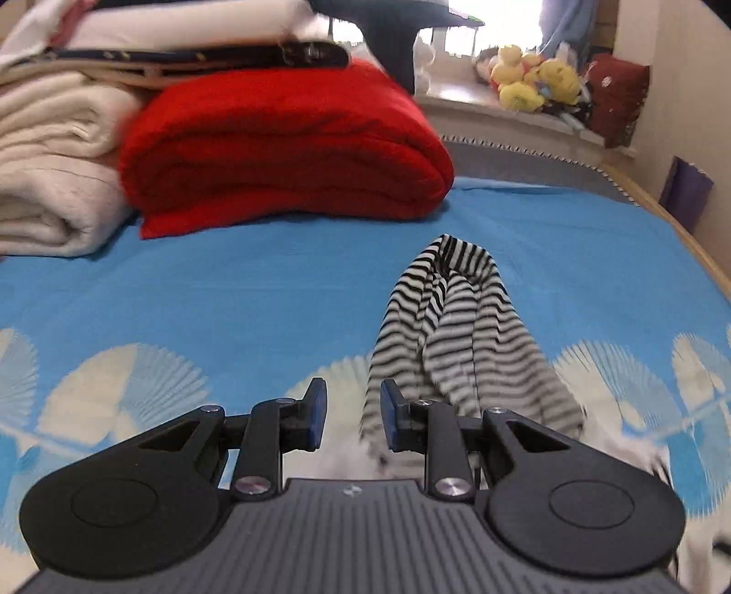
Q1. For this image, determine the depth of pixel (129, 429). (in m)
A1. approximately 0.290 meters

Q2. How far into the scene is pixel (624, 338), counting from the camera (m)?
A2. approximately 0.411 meters

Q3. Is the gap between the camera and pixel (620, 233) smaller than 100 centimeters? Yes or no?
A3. yes

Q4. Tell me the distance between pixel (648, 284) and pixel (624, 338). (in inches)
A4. approximately 9.0 inches

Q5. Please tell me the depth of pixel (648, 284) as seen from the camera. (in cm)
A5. approximately 50.9 centimeters

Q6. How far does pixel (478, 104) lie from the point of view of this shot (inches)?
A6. approximately 33.8 inches

